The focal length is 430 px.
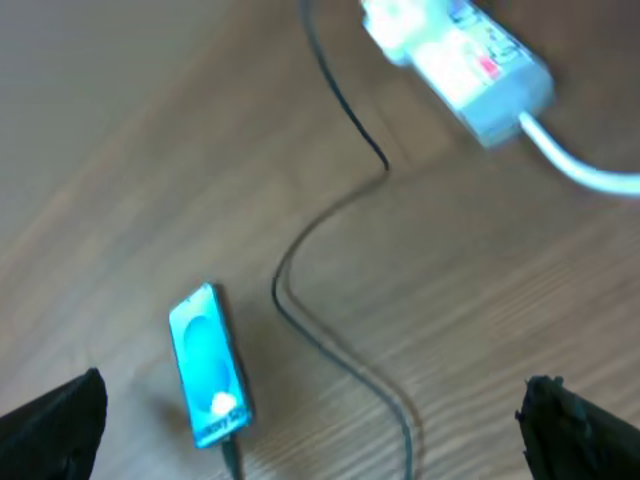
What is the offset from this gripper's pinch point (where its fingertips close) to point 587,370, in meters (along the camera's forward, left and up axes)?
(0.171, -0.165, -0.045)

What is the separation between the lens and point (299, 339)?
1.234 ft

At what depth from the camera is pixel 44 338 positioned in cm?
58.5

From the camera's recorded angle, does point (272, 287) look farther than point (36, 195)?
No

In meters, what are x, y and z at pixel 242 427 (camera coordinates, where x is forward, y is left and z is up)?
(0.377, 0.068, -0.164)

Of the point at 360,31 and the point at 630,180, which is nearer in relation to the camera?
the point at 630,180

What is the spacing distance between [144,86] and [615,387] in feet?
2.146

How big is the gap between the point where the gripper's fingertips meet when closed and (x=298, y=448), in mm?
284

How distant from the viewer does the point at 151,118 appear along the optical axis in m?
0.615

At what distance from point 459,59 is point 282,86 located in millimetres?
212

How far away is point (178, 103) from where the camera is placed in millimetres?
591

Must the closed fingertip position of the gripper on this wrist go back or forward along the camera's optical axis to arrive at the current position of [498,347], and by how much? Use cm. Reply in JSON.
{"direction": "forward", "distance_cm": 19.9}

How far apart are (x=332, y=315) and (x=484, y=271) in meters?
0.127

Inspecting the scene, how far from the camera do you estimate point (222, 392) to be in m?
0.396

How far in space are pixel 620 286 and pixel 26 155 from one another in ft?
2.438

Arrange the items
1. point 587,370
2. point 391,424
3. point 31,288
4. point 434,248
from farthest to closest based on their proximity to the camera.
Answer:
point 31,288, point 434,248, point 391,424, point 587,370

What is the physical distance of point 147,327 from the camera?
48.3cm

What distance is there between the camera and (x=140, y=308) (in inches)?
19.61

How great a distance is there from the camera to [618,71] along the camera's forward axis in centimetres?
30.8

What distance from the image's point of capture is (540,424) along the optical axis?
3.46 inches

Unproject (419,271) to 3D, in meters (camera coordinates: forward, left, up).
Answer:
(0.339, -0.077, -0.024)

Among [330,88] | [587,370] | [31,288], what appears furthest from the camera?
[31,288]

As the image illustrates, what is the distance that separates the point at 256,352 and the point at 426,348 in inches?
6.20

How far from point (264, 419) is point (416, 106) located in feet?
1.000

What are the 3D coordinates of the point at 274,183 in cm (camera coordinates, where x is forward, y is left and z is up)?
(44.8, 4.8, 5.9)

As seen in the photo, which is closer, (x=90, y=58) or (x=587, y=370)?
(x=587, y=370)

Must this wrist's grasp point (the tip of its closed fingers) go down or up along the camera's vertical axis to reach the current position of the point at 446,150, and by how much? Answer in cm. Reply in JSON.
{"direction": "up", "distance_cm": 10.9}
